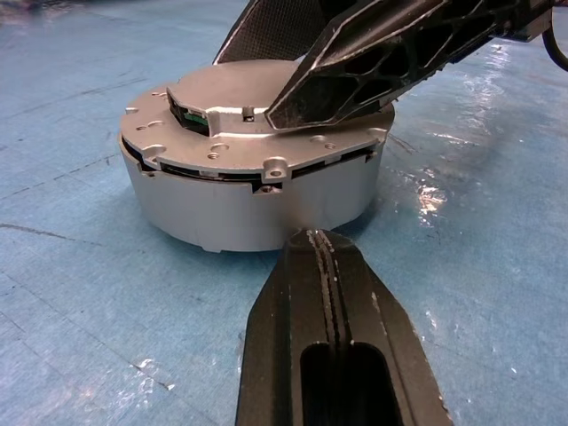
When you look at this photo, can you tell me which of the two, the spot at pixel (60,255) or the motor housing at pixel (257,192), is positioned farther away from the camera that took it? The spot at pixel (60,255).
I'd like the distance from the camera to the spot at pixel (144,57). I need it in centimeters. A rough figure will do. Roughly 29 cm.
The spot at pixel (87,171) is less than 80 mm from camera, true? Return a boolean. False
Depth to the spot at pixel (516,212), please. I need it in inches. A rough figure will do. Roughly 5 in.
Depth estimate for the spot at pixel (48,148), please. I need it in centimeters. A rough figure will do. Roughly 17 cm.
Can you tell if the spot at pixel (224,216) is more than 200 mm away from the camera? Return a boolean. False
